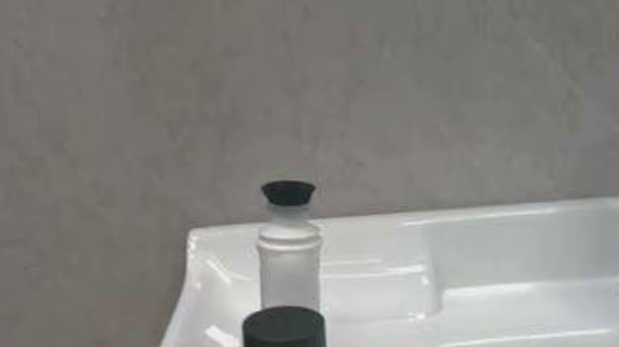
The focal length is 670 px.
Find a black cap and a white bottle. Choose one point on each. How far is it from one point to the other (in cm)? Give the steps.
Black cap: pixel (286, 191), depth: about 38.7 cm
White bottle: pixel (289, 242), depth: about 38.2 cm
Gap in the image plane: about 2.9 cm
Depth gap = 38.7 - 38.2 = 0.5 cm
Total distance = sqrt(gap in the image plane^2 + depth gap^2) = sqrt(2.9^2 + 0.5^2) = 2.9 cm
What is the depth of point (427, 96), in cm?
57.3
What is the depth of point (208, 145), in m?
0.592
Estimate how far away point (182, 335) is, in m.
0.459
